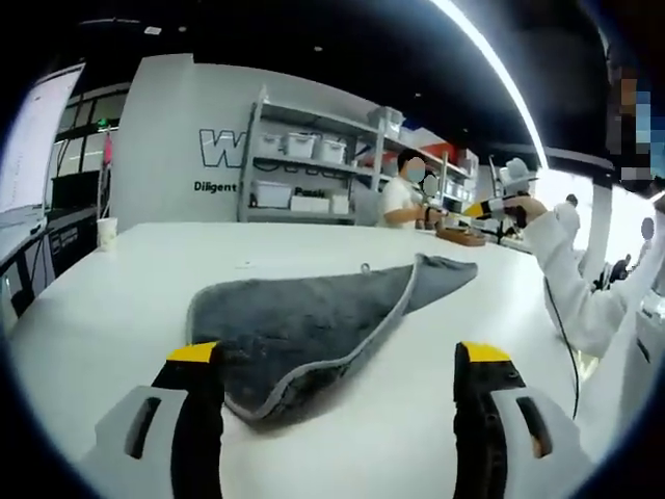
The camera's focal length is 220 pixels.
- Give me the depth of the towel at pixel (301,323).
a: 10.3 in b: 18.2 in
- a
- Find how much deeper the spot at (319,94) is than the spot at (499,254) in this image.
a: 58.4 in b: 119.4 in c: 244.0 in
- a
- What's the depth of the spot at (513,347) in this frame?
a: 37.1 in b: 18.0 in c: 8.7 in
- c
